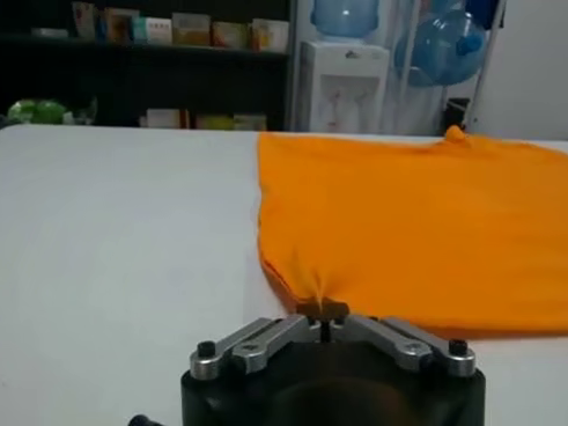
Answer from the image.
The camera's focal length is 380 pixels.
What distance separates the surface at 360,115 from the camera?
153.3 centimeters.
What distance separates the surface at 499,229 from the camera?
37.3 centimeters.
What distance separates the surface at 506,123 from the camera?
201.4 centimeters.
What distance separates the surface at 554,276 from the camera?
30.4 centimeters.
What distance separates the surface at 113,249 from the camera?
32.4 centimeters.
